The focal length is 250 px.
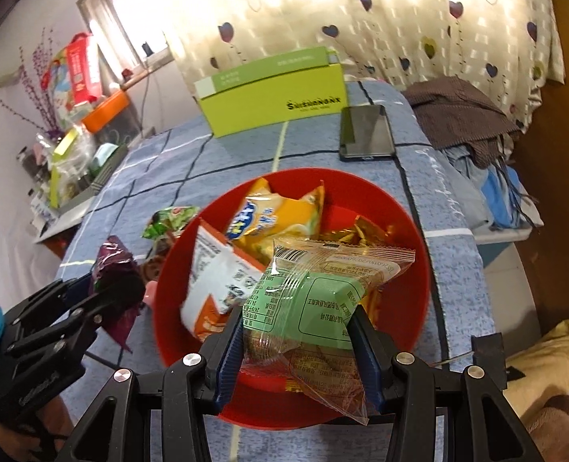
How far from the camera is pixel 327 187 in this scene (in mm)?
232

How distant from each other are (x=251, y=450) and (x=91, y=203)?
0.744 m

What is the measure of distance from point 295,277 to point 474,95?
0.624 m

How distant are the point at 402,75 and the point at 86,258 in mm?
930

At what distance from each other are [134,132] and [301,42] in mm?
704

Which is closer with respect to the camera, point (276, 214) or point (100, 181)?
point (276, 214)

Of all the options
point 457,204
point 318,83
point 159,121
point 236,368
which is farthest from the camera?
point 159,121

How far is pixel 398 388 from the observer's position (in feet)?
0.199

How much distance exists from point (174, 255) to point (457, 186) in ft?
1.707

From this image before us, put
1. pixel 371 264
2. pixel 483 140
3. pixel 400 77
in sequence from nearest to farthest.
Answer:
1. pixel 371 264
2. pixel 483 140
3. pixel 400 77

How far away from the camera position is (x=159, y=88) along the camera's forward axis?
0.726 meters

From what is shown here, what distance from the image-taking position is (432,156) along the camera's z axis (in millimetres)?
266

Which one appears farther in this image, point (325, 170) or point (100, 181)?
point (100, 181)

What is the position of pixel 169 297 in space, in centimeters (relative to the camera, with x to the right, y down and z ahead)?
(-10.4, 5.8, 20.0)

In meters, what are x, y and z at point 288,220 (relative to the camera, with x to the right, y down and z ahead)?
(0.003, -0.008, 0.189)

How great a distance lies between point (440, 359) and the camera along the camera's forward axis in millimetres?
138

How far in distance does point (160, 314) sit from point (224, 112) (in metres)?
0.381

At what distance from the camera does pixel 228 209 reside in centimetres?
24.7

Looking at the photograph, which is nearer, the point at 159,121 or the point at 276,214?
the point at 276,214

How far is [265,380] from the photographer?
6.49 inches

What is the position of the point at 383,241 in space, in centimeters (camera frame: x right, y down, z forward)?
(8.4, 0.8, 19.8)

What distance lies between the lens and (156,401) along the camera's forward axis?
0.059 metres

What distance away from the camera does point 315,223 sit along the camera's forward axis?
195 mm
